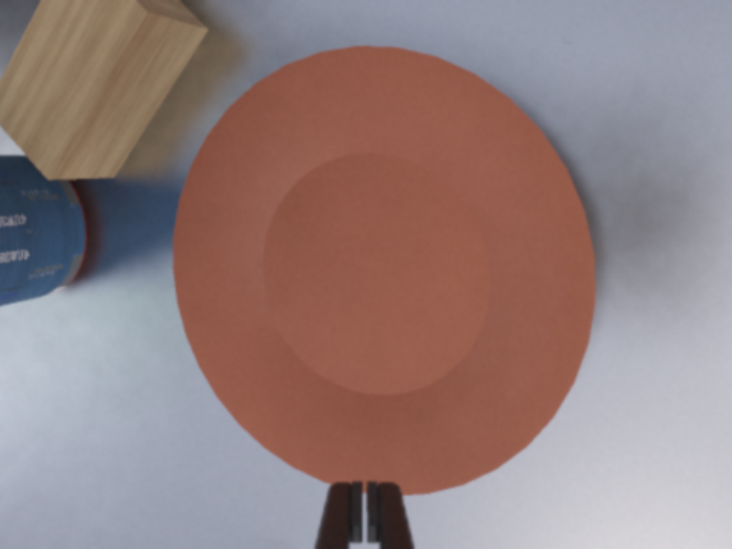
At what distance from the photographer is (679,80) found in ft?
0.681

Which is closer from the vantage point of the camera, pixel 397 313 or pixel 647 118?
pixel 647 118

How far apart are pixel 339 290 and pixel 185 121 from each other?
0.318 feet

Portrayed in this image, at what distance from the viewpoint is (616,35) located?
21.2 centimetres

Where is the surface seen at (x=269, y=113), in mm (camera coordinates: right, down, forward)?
(-36, -59, 249)

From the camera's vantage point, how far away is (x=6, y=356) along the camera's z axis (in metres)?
0.341

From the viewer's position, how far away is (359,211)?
25.1cm

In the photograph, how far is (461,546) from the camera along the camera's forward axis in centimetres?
26.1

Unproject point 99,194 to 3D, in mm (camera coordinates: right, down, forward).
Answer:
(-119, -36, 302)

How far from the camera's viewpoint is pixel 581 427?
23.6 cm

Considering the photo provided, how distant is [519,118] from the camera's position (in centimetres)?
21.3

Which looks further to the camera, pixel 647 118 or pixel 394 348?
pixel 394 348

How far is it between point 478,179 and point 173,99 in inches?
5.31

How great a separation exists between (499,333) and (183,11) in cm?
17.3

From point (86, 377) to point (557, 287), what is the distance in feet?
0.743

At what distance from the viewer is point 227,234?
0.267 metres

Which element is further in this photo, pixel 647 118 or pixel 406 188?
pixel 406 188

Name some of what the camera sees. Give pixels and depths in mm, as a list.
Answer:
- plate (383,270): 251 mm
- block (92,81): 249 mm
